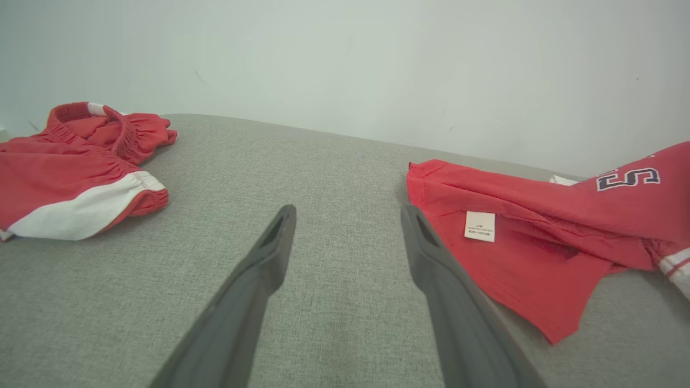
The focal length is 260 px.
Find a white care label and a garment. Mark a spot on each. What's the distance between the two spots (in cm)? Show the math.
White care label: at (480, 222), depth ≈ 24.4 cm
Garment: at (588, 229), depth ≈ 23.7 cm
Difference in the image plane ≈ 10.5 cm
Depth difference = 24.4 - 23.7 = 0.7 cm
Total distance = sqrt(difference in the image plane^2 + depth difference^2) = sqrt(10.5^2 + 0.7^2) = 10.5 cm
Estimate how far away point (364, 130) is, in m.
0.614
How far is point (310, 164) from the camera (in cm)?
32.2
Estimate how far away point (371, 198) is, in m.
0.280
